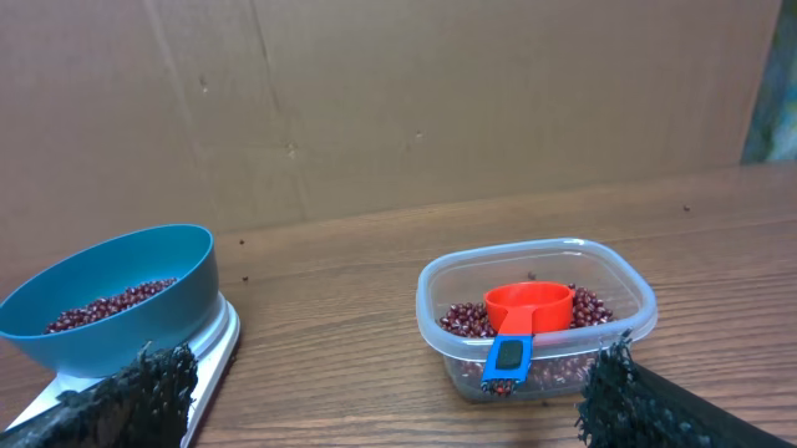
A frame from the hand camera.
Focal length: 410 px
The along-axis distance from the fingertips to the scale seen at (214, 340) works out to 21.1 cm.
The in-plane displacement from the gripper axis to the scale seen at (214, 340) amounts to 16.3 cm left and 17.5 cm down.
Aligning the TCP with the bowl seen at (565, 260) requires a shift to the right.
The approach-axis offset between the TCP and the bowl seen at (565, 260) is 22.3 cm.
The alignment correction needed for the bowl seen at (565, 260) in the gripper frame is 14.2 cm right and 9.8 cm down.
